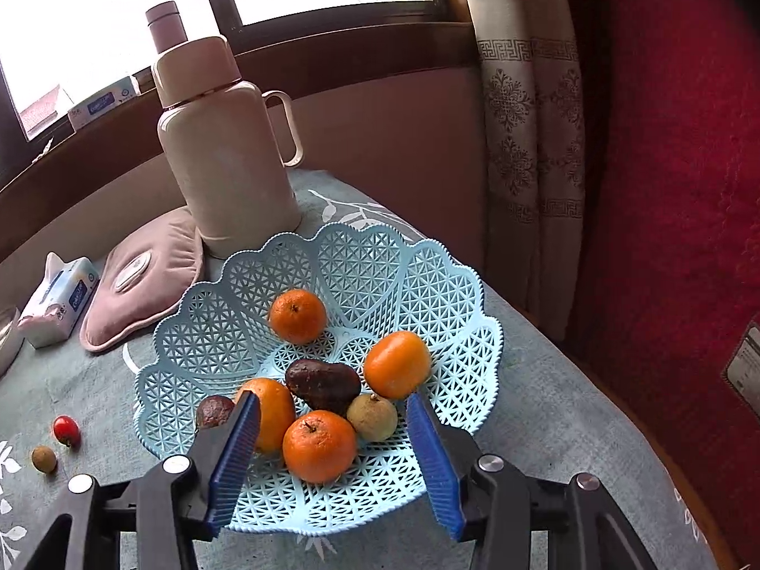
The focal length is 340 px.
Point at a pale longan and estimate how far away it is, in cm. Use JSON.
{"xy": [372, 416], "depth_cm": 17.3}
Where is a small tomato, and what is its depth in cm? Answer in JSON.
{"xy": [66, 430], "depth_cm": 21.7}
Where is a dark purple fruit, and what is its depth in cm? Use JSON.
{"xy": [324, 383], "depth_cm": 18.2}
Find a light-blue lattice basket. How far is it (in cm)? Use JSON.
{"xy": [446, 294], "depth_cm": 20.8}
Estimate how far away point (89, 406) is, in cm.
25.6
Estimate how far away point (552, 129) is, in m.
0.568
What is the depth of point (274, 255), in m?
0.266
